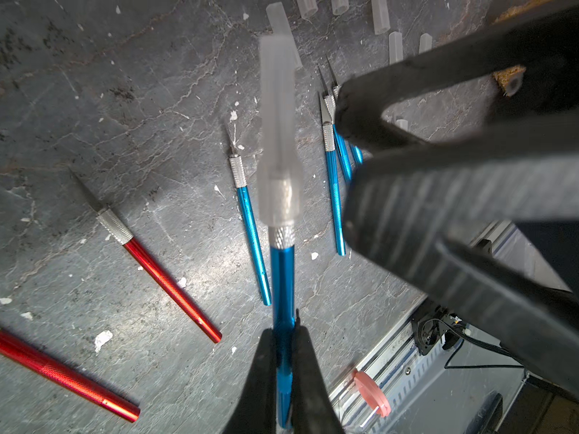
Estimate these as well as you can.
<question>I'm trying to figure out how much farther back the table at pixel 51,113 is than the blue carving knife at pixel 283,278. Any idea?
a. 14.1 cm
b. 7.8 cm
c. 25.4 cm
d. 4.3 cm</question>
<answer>d</answer>
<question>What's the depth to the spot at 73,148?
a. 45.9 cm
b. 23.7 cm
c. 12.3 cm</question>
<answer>c</answer>
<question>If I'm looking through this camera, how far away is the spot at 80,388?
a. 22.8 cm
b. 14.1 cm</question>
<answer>b</answer>
